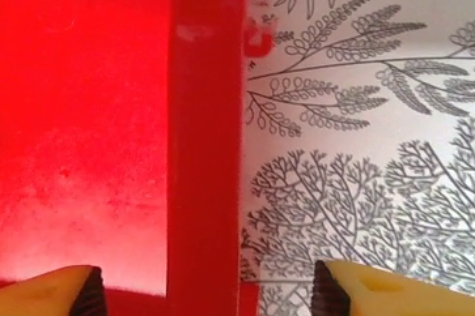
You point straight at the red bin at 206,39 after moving 0 cm left and 5 cm up.
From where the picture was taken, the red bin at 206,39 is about 6 cm away.
